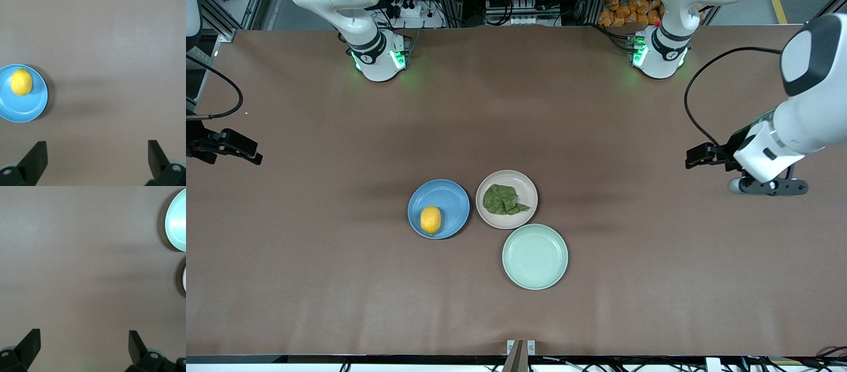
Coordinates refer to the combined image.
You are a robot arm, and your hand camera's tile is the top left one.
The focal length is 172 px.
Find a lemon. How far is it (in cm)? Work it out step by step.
Position in the image: (21, 82)
Endpoints: (13, 74), (30, 91)
Apparent size = √((30 − 13)² + (91 − 74)²) = 24 px
Actual size ≈ 7.4 cm
Distance from the camera = focal length × actual size / apparent size = 172 × 7.4 / 24 = 53.0 cm
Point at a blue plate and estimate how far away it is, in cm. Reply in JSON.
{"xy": [26, 106], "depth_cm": 58.7}
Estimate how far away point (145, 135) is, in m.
0.601
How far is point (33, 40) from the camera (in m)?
0.574
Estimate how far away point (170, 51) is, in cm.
57.0
